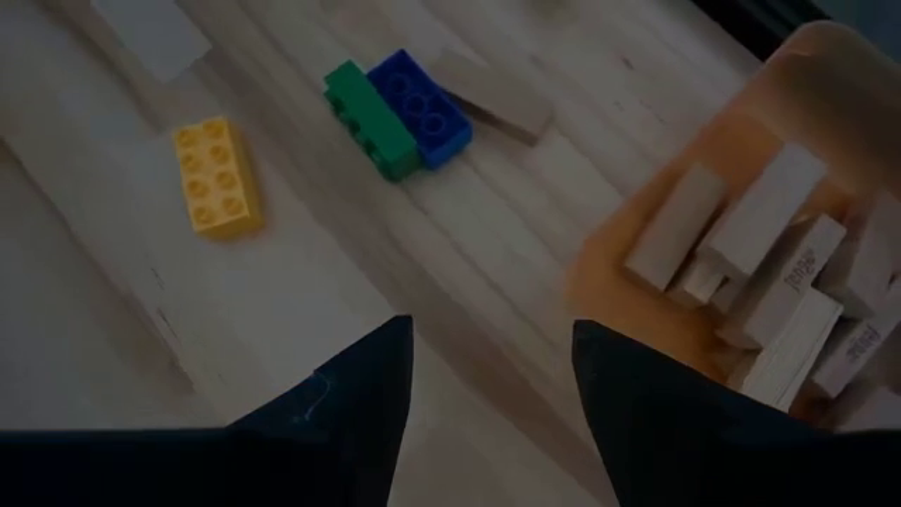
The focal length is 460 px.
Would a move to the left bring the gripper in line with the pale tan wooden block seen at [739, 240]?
No.

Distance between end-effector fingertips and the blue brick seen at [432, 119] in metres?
0.177 meters.

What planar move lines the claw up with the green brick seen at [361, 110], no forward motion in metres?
Left 0.062 meters, up 0.042 meters.

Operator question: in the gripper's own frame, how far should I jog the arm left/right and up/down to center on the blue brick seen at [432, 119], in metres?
Left 0.023 meters, up 0.037 meters.

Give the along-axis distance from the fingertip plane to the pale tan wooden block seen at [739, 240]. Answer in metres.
0.117 meters.

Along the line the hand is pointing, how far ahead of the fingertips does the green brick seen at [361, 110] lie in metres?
0.165 meters.

